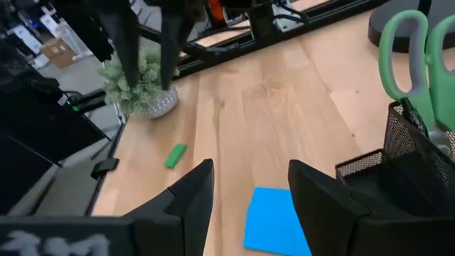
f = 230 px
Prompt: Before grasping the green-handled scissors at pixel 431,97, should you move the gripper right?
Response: Yes

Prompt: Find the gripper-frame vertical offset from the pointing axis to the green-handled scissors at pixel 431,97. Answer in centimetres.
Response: up 1.6

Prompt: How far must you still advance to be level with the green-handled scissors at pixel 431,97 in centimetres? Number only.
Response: 8.7

